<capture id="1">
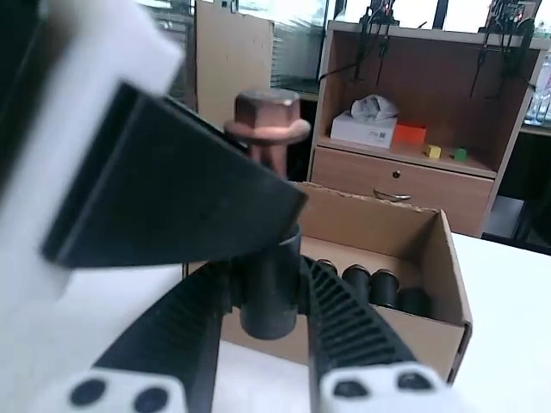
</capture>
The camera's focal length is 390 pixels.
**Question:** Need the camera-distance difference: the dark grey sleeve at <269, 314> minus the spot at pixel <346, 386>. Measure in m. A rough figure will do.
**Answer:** 0.05

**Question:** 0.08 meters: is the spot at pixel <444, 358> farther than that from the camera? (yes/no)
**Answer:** yes

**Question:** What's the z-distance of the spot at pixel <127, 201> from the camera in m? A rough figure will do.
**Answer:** 0.06

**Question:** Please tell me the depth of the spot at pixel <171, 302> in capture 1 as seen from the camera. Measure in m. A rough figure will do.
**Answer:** 0.10

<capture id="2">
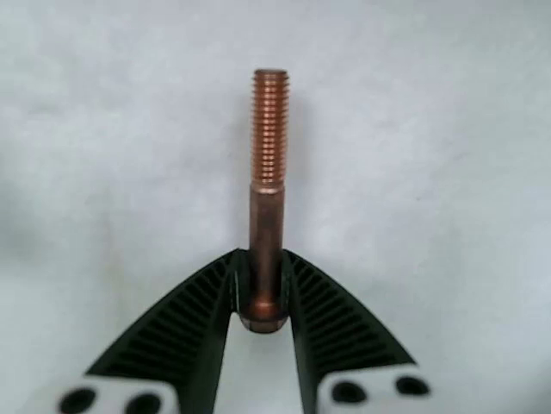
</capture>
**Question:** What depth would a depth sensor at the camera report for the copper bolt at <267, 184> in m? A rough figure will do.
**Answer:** 0.12

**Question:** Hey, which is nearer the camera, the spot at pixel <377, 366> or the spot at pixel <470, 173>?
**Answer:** spot at pixel <377, 366>

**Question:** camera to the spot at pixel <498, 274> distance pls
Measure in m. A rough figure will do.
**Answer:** 0.17

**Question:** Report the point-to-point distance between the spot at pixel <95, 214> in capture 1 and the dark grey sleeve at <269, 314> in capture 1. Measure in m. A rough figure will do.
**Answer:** 0.08

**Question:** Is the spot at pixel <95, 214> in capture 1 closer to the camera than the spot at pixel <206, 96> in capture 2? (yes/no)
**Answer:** yes

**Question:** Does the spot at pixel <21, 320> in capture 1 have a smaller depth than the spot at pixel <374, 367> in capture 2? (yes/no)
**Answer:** no

